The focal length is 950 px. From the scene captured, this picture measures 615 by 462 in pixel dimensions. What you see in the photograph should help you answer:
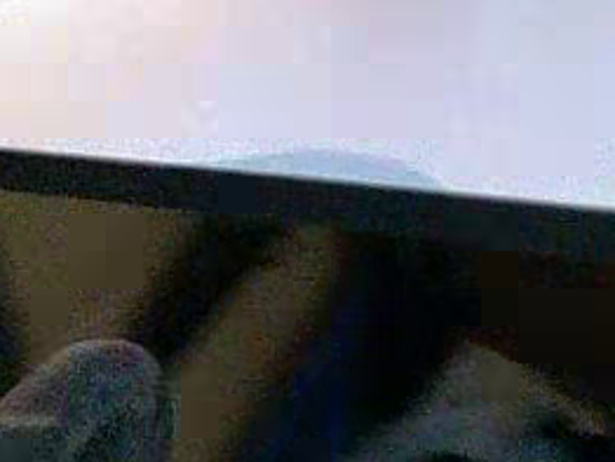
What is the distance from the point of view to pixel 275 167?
288 mm

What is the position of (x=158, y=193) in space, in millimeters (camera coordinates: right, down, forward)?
(-47, -11, 306)

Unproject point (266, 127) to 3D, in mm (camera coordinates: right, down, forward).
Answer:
(-13, -33, 316)

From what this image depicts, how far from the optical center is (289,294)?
2.582ft

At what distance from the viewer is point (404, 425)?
794mm

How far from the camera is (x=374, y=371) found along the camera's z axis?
834 mm

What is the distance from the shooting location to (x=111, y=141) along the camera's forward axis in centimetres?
31.9

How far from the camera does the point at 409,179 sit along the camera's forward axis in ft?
0.90

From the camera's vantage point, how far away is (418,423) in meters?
0.80

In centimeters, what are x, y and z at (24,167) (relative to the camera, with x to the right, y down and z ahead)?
(-9.4, -2.1, 32.5)

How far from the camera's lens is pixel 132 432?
0.280 ft

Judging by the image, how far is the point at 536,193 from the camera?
0.26 m
